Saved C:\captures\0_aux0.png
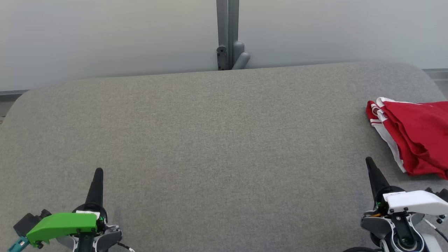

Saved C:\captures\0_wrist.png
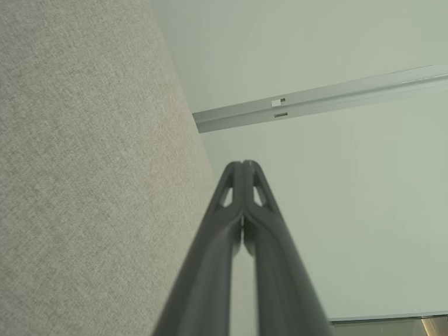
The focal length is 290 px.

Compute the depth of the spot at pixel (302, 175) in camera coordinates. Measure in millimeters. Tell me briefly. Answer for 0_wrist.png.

Approximately 860 mm.

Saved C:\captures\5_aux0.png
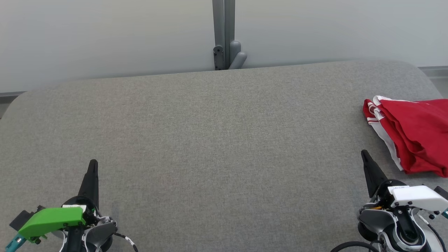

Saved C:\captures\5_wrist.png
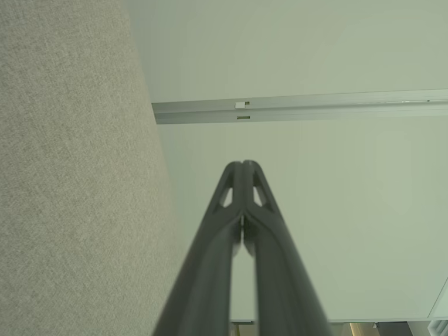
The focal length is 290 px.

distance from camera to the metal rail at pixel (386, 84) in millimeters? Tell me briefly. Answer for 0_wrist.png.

Depth: 683 mm.

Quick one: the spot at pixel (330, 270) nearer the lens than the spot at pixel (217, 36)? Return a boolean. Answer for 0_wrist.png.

False

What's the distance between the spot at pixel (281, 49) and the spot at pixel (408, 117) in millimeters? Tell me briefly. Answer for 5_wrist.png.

Around 384 mm, point to point.

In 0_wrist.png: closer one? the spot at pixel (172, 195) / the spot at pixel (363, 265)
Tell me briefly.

That's the spot at pixel (172, 195).

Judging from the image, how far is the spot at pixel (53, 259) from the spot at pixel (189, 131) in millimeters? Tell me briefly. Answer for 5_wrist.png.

Best guess: 614 mm.

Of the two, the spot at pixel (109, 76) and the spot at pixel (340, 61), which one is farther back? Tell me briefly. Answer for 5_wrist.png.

The spot at pixel (340, 61) is more distant.

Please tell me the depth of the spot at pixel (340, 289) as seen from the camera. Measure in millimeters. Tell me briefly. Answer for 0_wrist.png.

Close to 1113 mm.

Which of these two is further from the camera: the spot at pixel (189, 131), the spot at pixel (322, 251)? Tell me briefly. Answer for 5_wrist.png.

I think the spot at pixel (322, 251).

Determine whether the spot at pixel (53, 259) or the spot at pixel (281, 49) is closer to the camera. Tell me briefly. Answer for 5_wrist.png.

Looks like the spot at pixel (53, 259).

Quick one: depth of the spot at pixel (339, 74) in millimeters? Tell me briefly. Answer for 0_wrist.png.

686 mm or so.

